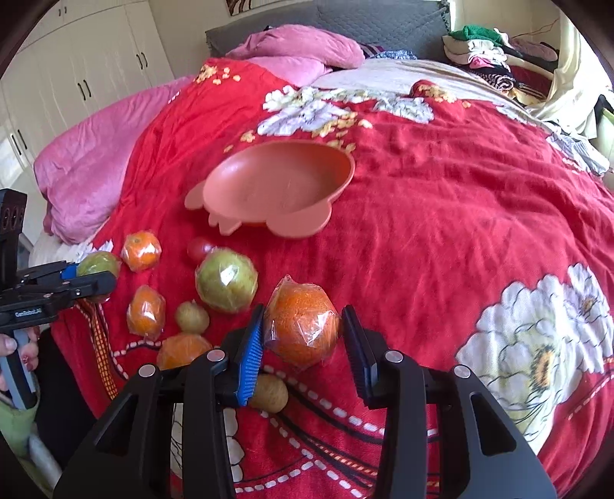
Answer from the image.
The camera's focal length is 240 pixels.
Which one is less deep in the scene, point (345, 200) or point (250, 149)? Point (345, 200).
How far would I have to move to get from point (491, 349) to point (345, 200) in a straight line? 160 millimetres.
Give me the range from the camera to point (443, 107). 297 millimetres.
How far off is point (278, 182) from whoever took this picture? 240 millimetres.
